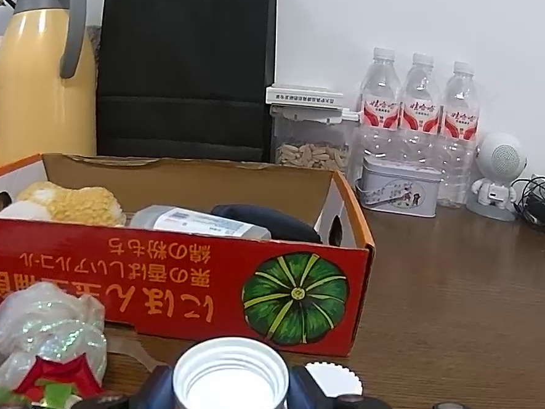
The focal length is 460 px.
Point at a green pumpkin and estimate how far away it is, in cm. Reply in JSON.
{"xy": [296, 295], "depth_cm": 25.2}
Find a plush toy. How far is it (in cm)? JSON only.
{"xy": [77, 206], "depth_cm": 37.1}
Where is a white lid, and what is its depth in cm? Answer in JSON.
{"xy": [231, 382], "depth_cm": 14.4}
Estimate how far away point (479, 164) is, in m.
0.616
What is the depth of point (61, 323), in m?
0.197
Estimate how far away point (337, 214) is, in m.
0.374
